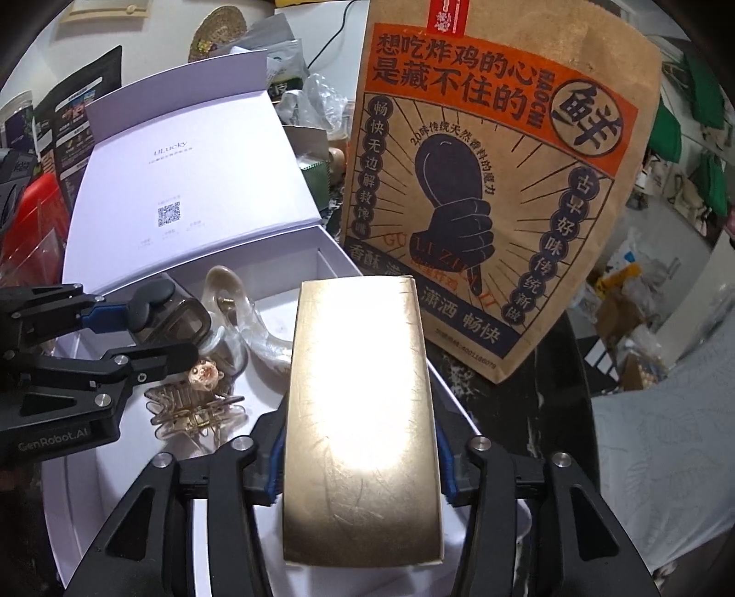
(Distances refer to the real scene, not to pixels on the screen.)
The segment joining point [218, 269] and point [424, 493] has a length of 0.17 m.
In the real scene, point [349, 306] and point [453, 166] are separated by 0.09 m, point to point.
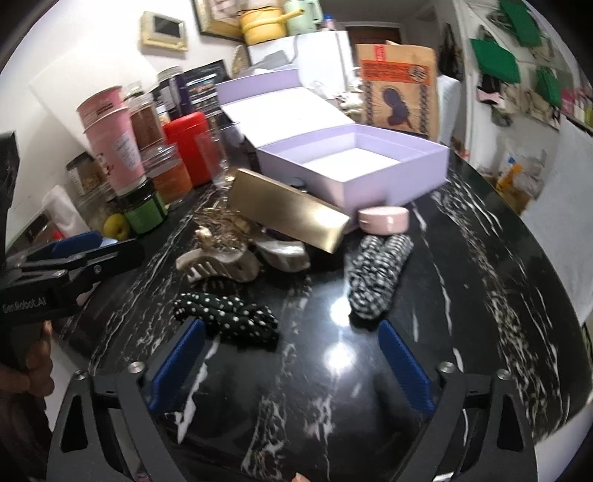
The segment joining point [322, 175] and point [119, 116] has a length of 0.31 m.
In the real scene, point [211, 256] and point [182, 408] are separated by 0.13 m, point to point.
